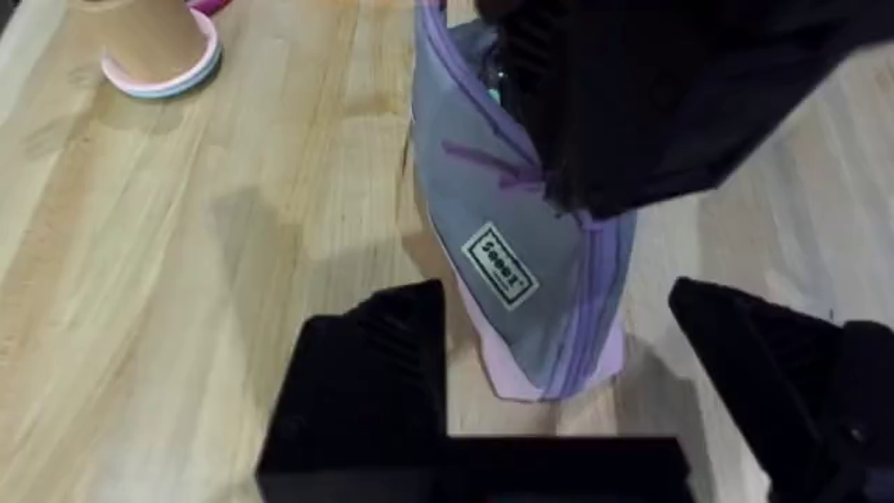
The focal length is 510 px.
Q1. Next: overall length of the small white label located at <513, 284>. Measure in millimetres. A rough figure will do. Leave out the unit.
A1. 40

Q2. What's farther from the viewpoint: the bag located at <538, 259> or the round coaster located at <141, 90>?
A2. round coaster

